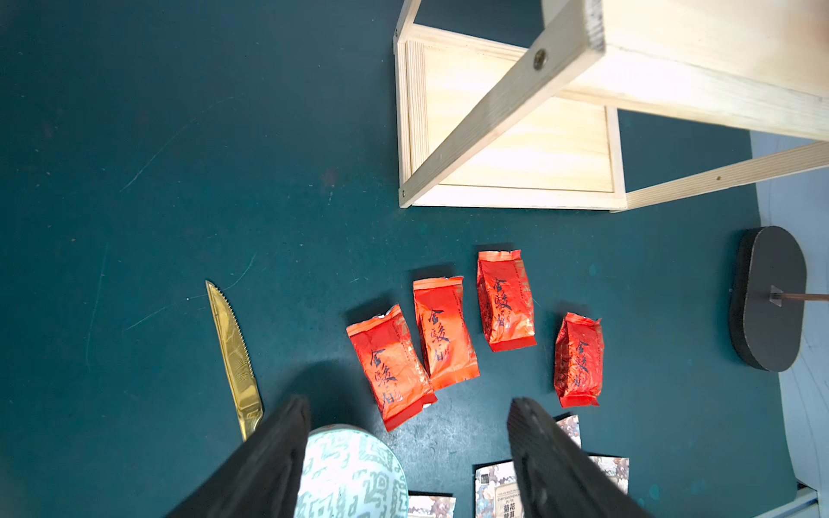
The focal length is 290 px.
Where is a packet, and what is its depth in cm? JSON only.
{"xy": [381, 337], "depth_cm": 27.2}
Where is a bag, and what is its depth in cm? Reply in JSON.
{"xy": [450, 360], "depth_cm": 29.0}
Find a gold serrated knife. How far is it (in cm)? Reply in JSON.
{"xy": [234, 351], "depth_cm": 25.2}
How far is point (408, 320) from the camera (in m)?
0.302
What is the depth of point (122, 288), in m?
0.234
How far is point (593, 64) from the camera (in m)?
0.099
